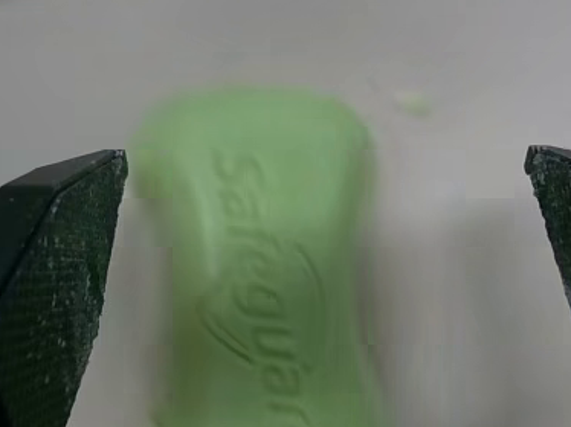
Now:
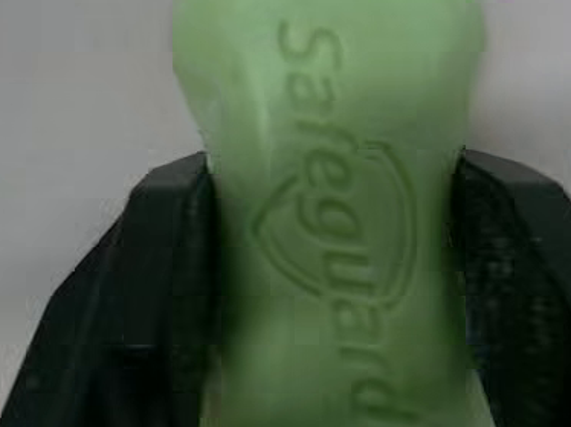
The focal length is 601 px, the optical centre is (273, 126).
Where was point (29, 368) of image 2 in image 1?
on the gripper
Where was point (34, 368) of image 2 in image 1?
on the gripper
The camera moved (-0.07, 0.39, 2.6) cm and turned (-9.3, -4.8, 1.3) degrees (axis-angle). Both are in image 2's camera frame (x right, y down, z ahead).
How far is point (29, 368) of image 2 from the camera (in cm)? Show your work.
In image 1: it moves with the camera, so can't triangulate
Depth by eye ~ 6.0 cm
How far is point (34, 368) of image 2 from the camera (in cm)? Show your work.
In image 1: it moves with the camera, so can't triangulate
Depth by eye ~ 6.0 cm
